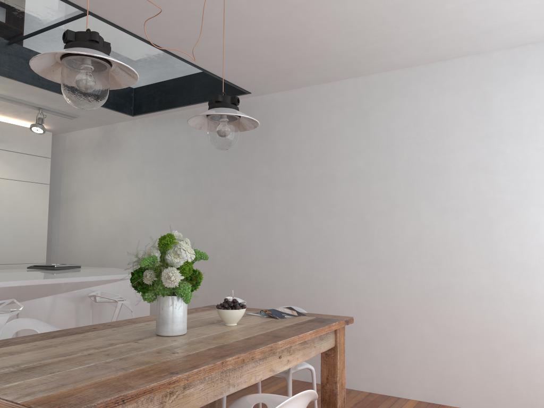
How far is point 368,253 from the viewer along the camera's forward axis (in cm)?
371

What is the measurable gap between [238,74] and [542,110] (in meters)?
2.23

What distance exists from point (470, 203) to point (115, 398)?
2.87 metres

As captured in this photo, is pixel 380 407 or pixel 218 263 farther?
pixel 218 263

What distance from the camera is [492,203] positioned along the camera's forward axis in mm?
3277

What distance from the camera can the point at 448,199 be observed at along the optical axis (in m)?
3.43

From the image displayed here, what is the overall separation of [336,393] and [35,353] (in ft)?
4.83

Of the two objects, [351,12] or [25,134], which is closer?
[351,12]

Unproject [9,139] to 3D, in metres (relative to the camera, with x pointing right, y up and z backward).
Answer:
(-2.86, 0.70, -5.13)

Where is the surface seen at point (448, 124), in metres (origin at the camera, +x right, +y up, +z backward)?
(1.30, 0.59, -3.48)

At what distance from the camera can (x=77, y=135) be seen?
5.73 m

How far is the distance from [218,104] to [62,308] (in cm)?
217

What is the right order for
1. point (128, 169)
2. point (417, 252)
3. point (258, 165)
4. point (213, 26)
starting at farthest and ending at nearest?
point (128, 169) > point (258, 165) > point (417, 252) > point (213, 26)

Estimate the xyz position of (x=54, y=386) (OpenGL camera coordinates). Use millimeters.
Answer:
(-583, -491, -1266)

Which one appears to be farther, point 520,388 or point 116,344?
point 520,388

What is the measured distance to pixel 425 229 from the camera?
350cm

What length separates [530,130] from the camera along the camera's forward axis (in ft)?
10.5

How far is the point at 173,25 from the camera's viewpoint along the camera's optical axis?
2986 millimetres

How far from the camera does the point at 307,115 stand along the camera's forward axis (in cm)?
410

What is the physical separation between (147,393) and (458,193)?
109 inches

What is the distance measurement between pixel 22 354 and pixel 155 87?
3717 millimetres

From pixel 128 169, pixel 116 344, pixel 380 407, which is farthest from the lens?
pixel 128 169

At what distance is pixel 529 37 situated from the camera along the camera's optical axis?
3144 mm
